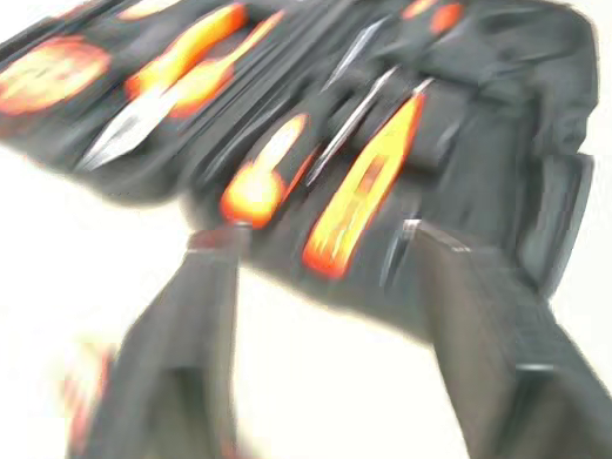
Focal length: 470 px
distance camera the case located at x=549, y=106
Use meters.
0.215 m
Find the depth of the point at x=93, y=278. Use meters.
0.167 m
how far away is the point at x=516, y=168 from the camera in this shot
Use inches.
7.8 in
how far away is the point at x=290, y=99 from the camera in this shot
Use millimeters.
216 mm
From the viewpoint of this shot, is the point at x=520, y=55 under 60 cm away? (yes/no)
Yes
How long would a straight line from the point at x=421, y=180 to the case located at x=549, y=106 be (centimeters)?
7.8 cm
